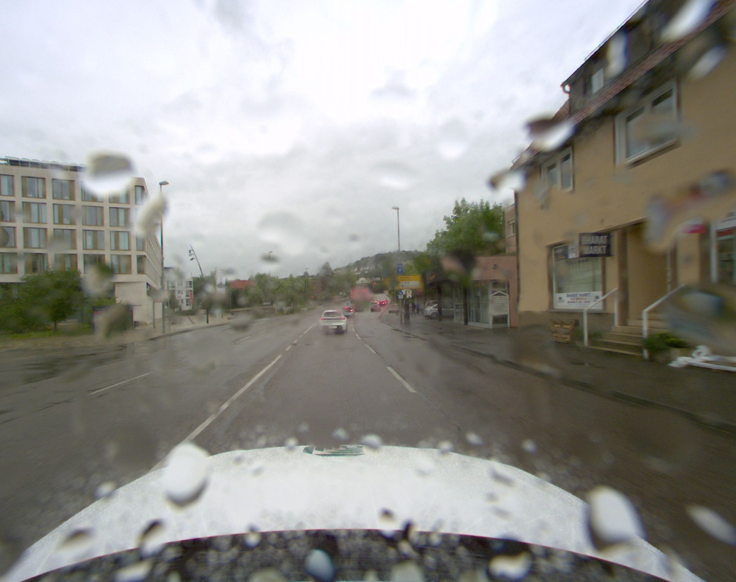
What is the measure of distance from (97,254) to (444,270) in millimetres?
45725

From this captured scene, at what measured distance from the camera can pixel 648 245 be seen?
36.3ft

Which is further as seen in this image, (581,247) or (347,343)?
(347,343)

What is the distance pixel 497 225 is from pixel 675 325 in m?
26.4

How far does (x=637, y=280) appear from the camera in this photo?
11.0 meters

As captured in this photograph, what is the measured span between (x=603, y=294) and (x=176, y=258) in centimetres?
2456

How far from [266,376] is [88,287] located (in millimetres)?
30689

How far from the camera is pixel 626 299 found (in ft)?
36.2

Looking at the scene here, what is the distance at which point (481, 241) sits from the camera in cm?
3522

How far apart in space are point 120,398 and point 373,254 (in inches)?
1066

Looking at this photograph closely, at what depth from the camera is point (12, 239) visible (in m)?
42.1

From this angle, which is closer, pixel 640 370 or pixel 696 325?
pixel 640 370

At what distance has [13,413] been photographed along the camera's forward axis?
5.40 metres

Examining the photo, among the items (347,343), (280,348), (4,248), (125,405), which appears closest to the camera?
(125,405)

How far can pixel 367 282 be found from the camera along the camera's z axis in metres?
32.7

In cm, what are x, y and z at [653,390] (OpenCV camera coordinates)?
(453, 160, 642)

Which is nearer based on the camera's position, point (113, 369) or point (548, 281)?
point (113, 369)

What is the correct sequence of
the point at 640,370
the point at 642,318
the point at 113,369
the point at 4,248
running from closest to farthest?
the point at 640,370, the point at 113,369, the point at 642,318, the point at 4,248

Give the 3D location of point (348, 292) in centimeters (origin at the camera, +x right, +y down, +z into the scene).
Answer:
(-199, 17, 3244)

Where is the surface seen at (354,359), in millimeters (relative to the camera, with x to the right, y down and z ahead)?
(-476, 2029, 10881)

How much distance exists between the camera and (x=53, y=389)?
284 inches

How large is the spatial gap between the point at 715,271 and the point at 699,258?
397 mm

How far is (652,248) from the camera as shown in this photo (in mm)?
11034
